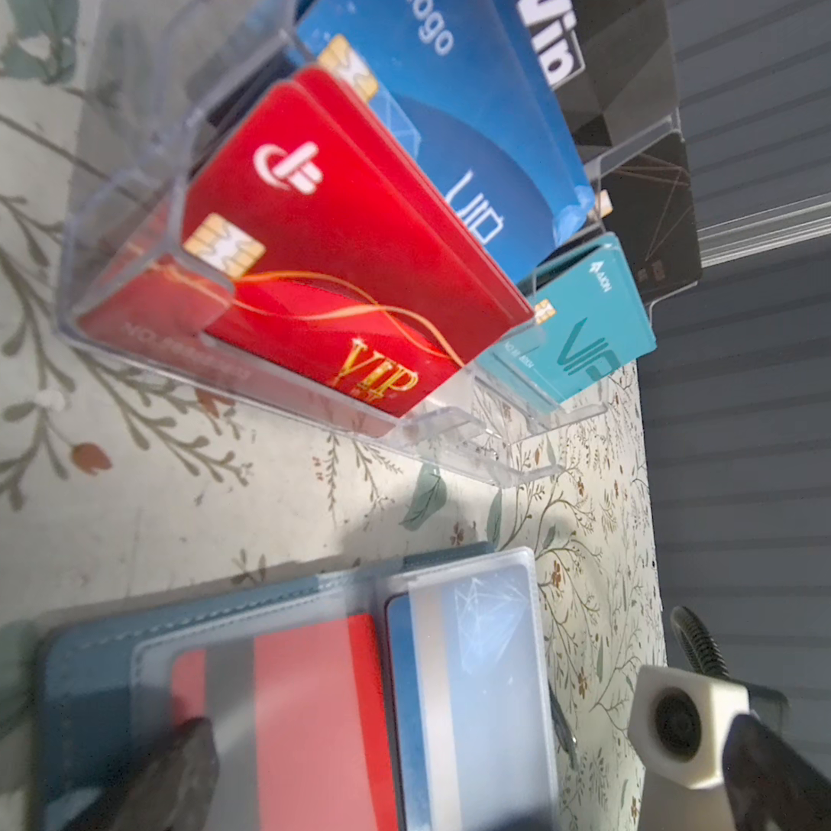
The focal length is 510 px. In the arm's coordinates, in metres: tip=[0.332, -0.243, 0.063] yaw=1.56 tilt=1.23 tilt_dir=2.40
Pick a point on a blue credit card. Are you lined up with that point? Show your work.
Blue credit card: pixel (431, 55)
Where the gripper would land if it went straight down: (287, 731)
Error right in the picture ≈ -0.038 m, ignoring height (the point only appears right of the landing spot because of the viewpoint)
Error up in the picture ≈ 0.108 m
Picture right, in the arm's axes = (cos(yaw), sin(yaw)) = (cos(1.56), sin(1.56)) = (0.011, 1.000)
Picture up, in the arm's axes = (-sin(yaw), cos(yaw)) = (-1.000, 0.011)
Move = error right * picture right + error up * picture up = -0.038 * (0.011, 1.000) + 0.108 * (-1.000, 0.011) = (-0.108, -0.037) m
New position = tip + move = (0.332, -0.243) + (-0.108, -0.037) = (0.224, -0.280) m
Length of the move = sqrt((-0.108)^2 + (-0.037)^2) = 0.114 m
Lined up (within 0.02 m)? 0.114 >= 0.02, so no
